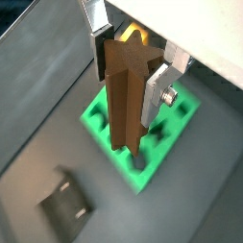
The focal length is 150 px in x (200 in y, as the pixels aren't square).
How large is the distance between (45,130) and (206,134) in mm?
504

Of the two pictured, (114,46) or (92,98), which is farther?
(92,98)

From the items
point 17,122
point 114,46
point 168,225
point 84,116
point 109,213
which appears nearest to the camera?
point 114,46

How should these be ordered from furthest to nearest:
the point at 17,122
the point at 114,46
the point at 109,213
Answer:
the point at 17,122 → the point at 109,213 → the point at 114,46

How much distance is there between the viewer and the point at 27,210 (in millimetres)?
445

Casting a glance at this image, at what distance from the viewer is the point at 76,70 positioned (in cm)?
52.4

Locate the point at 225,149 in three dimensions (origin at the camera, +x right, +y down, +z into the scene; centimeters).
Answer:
(27.6, 5.6, 40.1)

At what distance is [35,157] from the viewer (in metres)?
0.485

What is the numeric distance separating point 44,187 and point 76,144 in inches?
5.41

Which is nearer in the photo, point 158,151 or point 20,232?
point 158,151

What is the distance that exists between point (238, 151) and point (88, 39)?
0.520 metres

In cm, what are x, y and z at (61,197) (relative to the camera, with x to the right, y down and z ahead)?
(-17.4, 16.7, 43.2)

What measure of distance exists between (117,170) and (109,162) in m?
0.029

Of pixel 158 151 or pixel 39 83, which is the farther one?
pixel 39 83

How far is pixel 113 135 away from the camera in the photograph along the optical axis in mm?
176

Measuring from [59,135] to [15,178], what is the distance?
173mm

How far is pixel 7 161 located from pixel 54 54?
311 mm

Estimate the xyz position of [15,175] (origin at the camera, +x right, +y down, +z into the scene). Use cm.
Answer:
(-34.7, 13.3, 48.0)

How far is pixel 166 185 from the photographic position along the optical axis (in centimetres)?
40.2

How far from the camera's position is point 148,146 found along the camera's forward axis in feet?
1.268

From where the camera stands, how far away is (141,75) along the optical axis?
0.405 feet

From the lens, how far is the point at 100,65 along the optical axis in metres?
0.161

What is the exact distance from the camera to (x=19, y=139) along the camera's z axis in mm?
488
